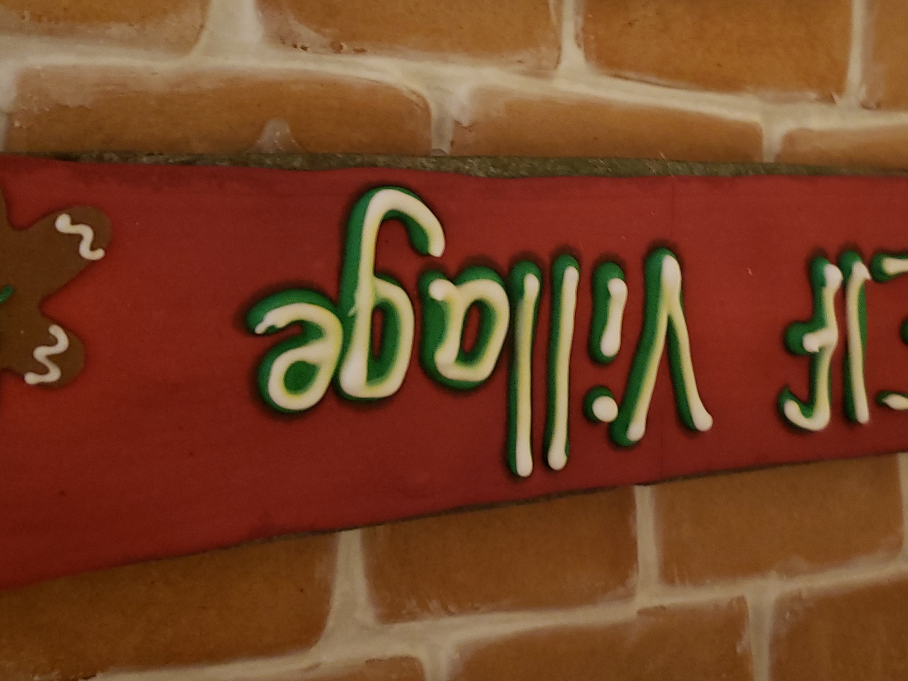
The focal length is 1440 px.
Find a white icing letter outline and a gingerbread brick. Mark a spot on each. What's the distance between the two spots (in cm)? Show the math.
White icing letter outline: at (561, 364), depth: about 56.3 cm
Gingerbread brick: at (105, 623), depth: about 51.9 cm
Gap in the image plane: about 18.4 cm
Depth gap = 56.3 - 51.9 = 4.4 cm
Distance = sqrt(gap in the image plane^2 + depth gap^2) = sqrt(18.4^2 + 4.4^2) = 18.9 cm
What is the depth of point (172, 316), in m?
0.502
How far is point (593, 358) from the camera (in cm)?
57.2
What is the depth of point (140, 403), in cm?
49.6
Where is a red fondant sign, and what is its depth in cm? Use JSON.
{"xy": [390, 341], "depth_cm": 53.3}
